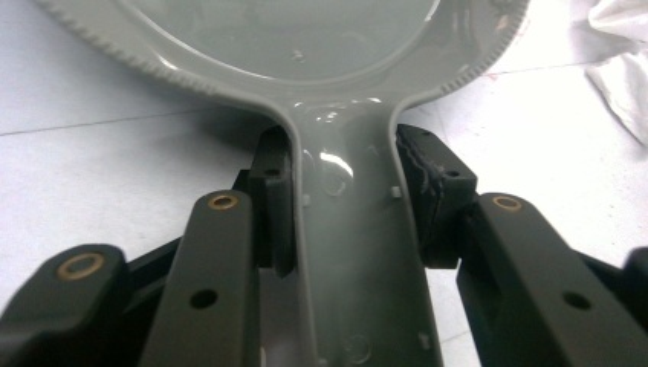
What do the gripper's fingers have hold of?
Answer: the handle of a glossy grey-green object
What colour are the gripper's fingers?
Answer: black or dark grey
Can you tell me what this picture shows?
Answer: A dark robotic gripper holds a shiny grey-green object by its handle, with a wide rounded part above it, over a pale surface.
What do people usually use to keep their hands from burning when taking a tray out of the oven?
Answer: oven mitts
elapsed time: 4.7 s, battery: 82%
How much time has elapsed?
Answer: The elapsed time is 4.7 seconds.
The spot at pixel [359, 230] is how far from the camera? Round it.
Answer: about 3 inches
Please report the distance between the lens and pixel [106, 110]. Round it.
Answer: about 4 inches
